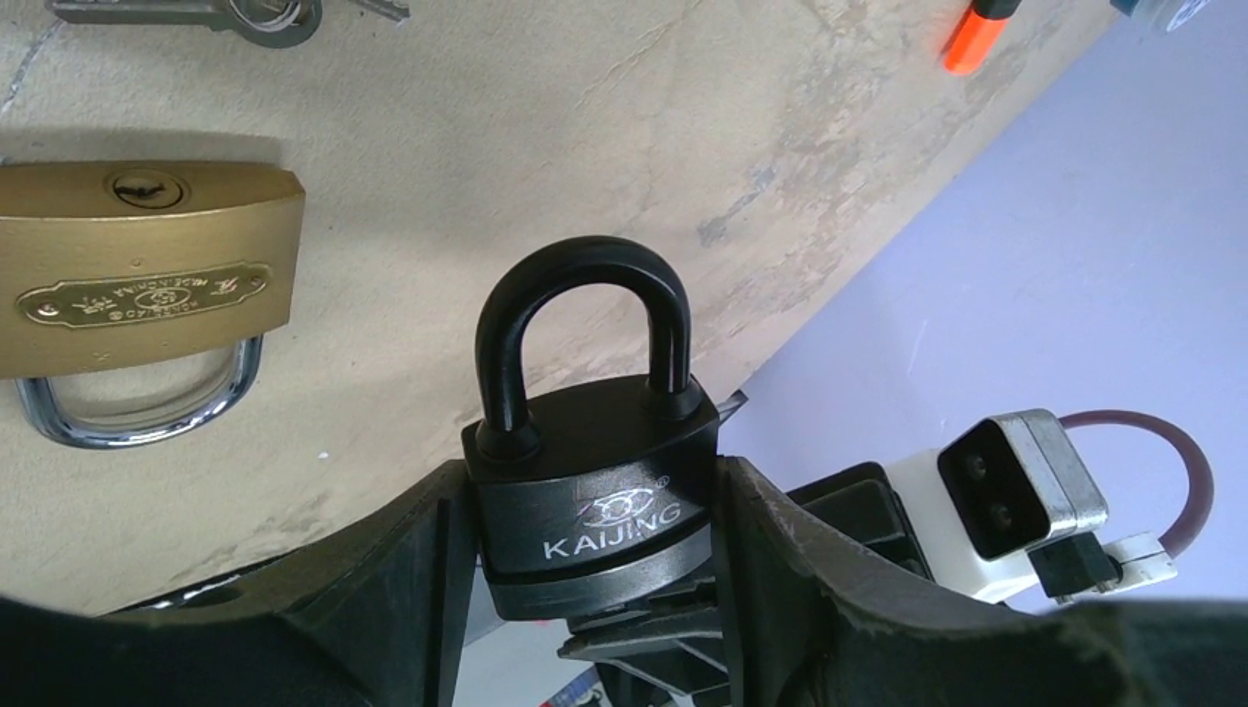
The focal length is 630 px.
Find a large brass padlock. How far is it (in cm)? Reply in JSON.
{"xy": [149, 246], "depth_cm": 13.7}
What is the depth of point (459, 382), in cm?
31.2
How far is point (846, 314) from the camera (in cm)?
70.6
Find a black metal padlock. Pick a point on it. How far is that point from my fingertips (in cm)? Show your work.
Where the fingertips would meet: at (600, 467), depth ≈ 14.8 cm
Black metal padlock: at (590, 455), depth ≈ 12.3 cm
Ahead = object depth - fingertip depth = 12.3 - 14.8 = -2.5 cm
Right of the fingertips ≈ -0.1 cm
Down from the fingertips ≈ -0.6 cm
Distance = √(ahead² + right² + down²) = √((-2.5)² + (-0.1)² + (-0.6)²) = 2.6 cm
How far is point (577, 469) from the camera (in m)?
0.120
